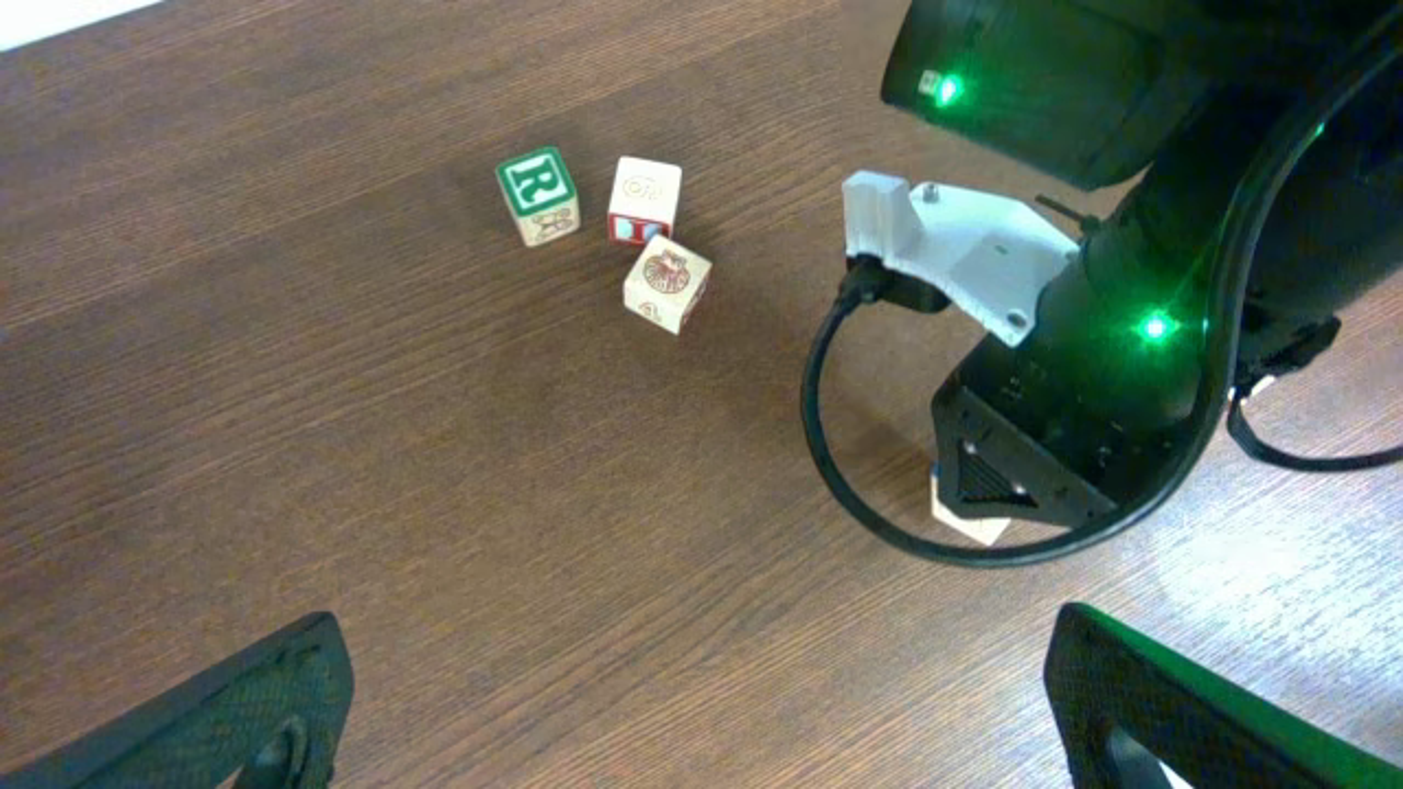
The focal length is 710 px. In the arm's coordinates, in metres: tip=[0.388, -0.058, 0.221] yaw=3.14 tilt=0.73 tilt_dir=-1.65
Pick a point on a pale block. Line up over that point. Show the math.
Pale block: pixel (665, 286)
Where the gripper would land: (665, 608)
Gap right in the image ≈ -0.004 m
Gap up in the image ≈ 0.140 m
Image right, in the arm's axes = (cos(yaw), sin(yaw)) = (cos(3.14), sin(3.14)) = (-1.000, 0.002)
Image up, in the arm's axes = (-sin(yaw), cos(yaw)) = (-0.002, -1.000)
Move = gap right · image right + gap up · image up = -0.004 · (-1.000, 0.002) + 0.140 · (-0.002, -1.000) = (0.004, -0.140) m
Goal = tip + move = (0.388, -0.058) + (0.004, -0.140) = (0.392, -0.198) m
Distance to move = √(0.004² + (-0.140)²) = 0.140 m
Lined up before the move (within 0.02 m)? 0.140 ≥ 0.02, so no
